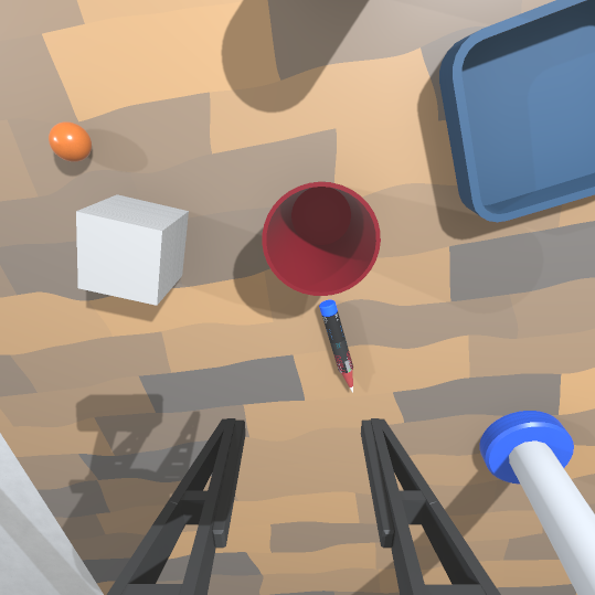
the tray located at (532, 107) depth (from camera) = 29.1 centimetres
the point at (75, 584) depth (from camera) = 169.6 centimetres
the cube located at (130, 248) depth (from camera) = 29.4 centimetres
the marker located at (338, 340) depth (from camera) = 37.2 centimetres
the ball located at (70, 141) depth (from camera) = 29.7 centimetres
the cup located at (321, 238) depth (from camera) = 34.2 centimetres
